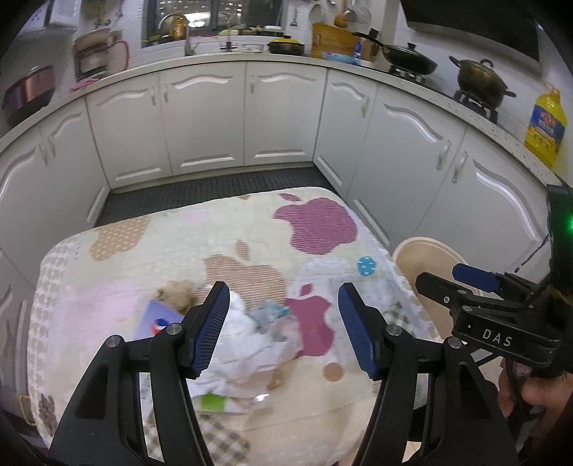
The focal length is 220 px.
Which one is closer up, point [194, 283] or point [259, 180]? point [194, 283]
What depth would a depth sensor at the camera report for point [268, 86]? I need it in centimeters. around 99.0 centimeters
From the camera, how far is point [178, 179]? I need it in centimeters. around 123.5 centimeters
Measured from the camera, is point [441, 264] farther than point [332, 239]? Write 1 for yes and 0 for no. 1
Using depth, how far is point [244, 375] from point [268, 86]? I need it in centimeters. around 123.7 centimeters
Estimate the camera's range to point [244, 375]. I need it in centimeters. around 13.8 centimeters
